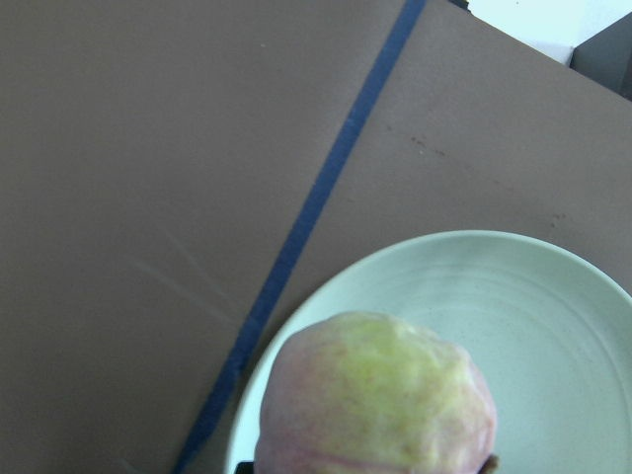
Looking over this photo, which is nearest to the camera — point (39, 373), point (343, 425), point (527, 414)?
point (343, 425)

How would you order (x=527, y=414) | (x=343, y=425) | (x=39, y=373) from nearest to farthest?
(x=343, y=425) → (x=39, y=373) → (x=527, y=414)

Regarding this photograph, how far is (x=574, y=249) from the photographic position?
0.252 meters

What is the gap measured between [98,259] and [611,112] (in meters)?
0.289

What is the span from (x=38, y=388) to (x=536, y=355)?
9.75 inches

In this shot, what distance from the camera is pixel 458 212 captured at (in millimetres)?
245

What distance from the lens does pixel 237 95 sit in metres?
0.233

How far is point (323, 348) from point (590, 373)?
0.184 m

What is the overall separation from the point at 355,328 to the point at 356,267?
0.071 metres

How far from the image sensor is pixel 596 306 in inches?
9.12

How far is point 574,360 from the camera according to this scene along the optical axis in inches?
9.44

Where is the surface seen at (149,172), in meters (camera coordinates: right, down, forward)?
(-0.083, -0.031, 0.225)

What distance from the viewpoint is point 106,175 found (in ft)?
0.729

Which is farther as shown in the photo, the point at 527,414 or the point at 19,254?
the point at 527,414

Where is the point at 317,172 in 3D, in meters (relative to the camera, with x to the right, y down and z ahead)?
(0.000, -0.033, 0.236)

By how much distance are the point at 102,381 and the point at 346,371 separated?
14.9 centimetres

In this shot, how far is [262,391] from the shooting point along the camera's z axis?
0.199 meters

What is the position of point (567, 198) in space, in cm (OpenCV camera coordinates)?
(13.9, -2.0, 25.3)

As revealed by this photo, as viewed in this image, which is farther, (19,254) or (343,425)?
(19,254)

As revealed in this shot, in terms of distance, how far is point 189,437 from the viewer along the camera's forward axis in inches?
8.68

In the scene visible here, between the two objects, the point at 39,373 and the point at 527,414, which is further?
the point at 527,414

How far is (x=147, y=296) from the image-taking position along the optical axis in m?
0.222

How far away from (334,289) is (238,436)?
0.074 meters
